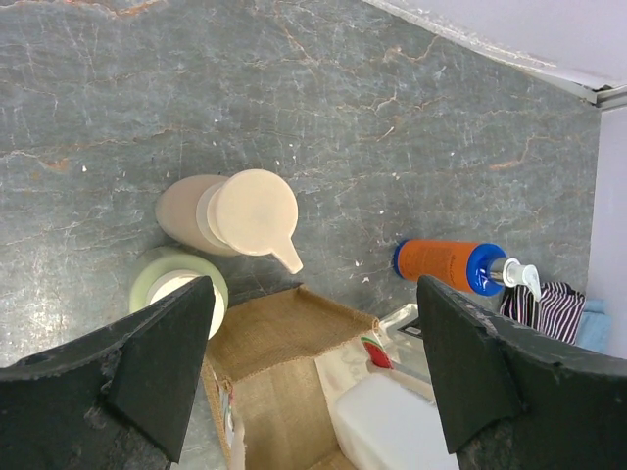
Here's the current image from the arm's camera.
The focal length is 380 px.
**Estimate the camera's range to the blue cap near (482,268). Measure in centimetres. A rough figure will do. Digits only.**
39

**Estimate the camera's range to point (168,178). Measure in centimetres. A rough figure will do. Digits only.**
38

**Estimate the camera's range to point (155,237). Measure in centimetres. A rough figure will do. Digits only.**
38

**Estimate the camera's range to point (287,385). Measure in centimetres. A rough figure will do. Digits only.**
44

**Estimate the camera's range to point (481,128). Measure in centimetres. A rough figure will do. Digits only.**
58

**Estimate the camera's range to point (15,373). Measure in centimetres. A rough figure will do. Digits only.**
6

